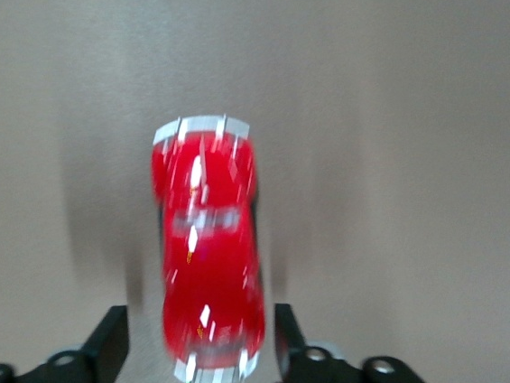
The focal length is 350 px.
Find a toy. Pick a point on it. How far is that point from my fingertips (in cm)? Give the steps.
Where the fingertips would meet: pixel (201, 319), depth ≈ 16.4 cm
Toy: pixel (201, 161), depth ≈ 14.2 cm
Ahead = object depth - fingertip depth = 14.2 - 16.4 = -2.2 cm
Right of the fingertips ≈ 0.1 cm
Down from the fingertips ≈ -7.3 cm
Total distance = √(ahead² + right² + down²) = √((-2.2)² + 0.1² + (-7.3)²) = 7.6 cm
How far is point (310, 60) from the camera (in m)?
0.169
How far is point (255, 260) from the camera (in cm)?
14.9
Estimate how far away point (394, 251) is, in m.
0.171
